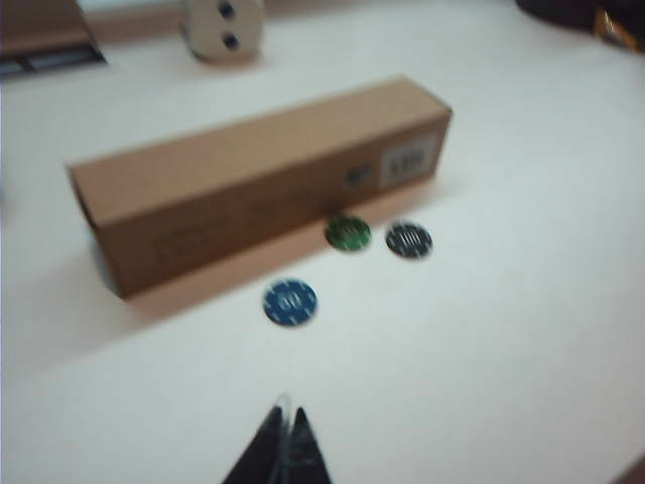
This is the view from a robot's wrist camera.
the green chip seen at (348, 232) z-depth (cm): 37.4
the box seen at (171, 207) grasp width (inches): 3.5
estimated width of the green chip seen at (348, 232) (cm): 3.7
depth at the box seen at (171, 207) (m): 0.286
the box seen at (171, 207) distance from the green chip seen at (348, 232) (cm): 14.4
